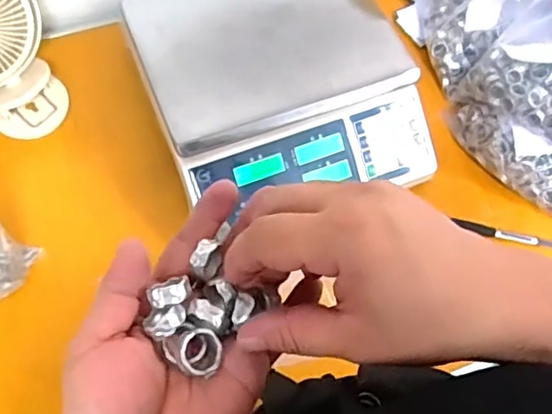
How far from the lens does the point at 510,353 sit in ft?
0.705

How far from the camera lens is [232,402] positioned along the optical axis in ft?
0.793

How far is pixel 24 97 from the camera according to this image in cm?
65.8

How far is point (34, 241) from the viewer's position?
2.010ft

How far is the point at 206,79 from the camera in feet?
1.950

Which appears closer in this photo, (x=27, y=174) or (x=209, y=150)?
(x=209, y=150)

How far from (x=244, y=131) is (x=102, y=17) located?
29.0cm

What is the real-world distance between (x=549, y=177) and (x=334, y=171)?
0.830ft

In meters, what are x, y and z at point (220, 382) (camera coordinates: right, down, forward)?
(-0.025, 0.077, 0.243)

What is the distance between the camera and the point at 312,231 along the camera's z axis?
8.26 inches

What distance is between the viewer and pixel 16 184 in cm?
63.8

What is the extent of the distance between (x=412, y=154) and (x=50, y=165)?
432mm

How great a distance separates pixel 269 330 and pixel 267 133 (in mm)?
382

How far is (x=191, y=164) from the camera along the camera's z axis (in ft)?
1.893

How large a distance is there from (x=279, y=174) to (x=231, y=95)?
0.101m

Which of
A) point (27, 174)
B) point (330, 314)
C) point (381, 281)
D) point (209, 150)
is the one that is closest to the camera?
point (381, 281)

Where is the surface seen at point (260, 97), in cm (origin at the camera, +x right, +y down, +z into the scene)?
(-1.7, -11.9, 59.6)

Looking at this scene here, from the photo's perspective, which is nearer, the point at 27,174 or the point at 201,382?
the point at 201,382

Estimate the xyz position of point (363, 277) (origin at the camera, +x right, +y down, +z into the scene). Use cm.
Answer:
(3.3, 2.6, 20.7)

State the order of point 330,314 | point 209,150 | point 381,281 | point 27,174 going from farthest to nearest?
point 27,174 > point 209,150 > point 330,314 > point 381,281

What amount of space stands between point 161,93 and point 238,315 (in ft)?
1.271

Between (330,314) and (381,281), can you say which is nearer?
(381,281)

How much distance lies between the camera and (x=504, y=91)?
0.637 metres
